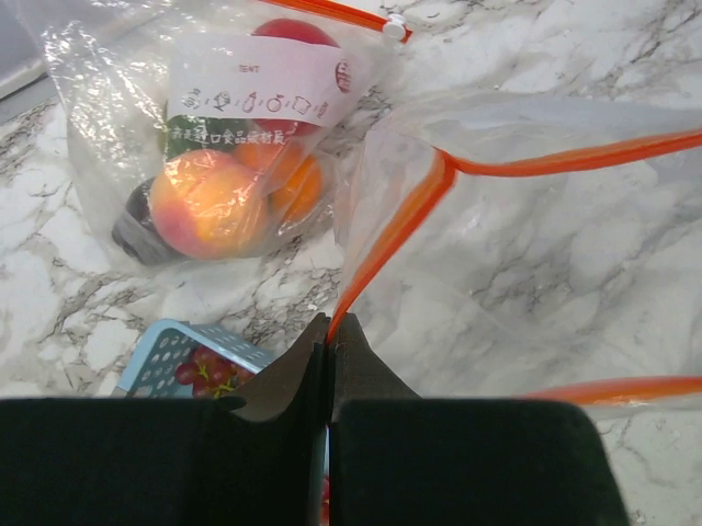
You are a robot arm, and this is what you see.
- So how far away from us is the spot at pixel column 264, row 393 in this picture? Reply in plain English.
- The spot at pixel column 264, row 393 sits about 79 mm away.
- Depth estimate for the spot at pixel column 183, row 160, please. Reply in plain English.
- Somewhere near 275 mm.
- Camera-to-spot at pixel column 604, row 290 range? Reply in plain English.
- 373 mm, roughly.
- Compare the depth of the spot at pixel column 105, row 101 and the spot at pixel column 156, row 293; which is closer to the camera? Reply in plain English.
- It's the spot at pixel column 105, row 101.
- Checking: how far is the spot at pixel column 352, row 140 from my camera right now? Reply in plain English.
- I'd estimate 398 mm.
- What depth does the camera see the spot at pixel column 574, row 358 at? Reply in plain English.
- Somewhere near 373 mm.
